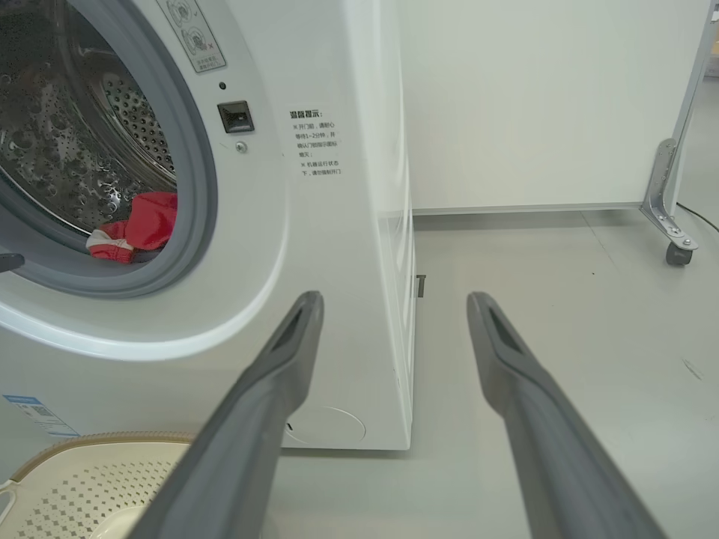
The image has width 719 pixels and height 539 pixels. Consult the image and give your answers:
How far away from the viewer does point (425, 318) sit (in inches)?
27.81

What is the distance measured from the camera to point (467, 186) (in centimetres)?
87.1

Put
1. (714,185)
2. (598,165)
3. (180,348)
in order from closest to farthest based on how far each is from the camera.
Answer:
(180,348) < (598,165) < (714,185)

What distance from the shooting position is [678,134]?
71.7cm

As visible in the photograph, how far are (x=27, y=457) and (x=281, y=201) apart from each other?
64.5cm

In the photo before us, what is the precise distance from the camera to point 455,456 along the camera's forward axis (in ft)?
1.600

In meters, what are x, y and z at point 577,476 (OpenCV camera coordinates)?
(0.033, 0.032, 0.054)

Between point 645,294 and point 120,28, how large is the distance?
859mm

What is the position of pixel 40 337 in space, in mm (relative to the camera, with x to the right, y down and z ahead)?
(-354, 75, 417)

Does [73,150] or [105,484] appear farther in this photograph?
[73,150]

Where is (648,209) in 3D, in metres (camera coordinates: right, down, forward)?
(0.673, -0.139, 0.812)

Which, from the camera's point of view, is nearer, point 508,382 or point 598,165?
point 508,382

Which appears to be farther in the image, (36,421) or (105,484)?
(36,421)

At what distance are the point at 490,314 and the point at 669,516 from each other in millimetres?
518

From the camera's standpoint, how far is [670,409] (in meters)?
0.494

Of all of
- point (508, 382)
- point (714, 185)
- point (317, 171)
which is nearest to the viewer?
point (508, 382)

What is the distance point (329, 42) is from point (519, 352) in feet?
0.667

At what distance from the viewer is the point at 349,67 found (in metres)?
0.217

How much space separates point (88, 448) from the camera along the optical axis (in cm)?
42.9

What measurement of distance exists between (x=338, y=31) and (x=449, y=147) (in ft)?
2.175

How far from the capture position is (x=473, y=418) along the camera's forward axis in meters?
0.529

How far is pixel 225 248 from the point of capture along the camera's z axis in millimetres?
330

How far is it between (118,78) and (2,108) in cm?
19.6
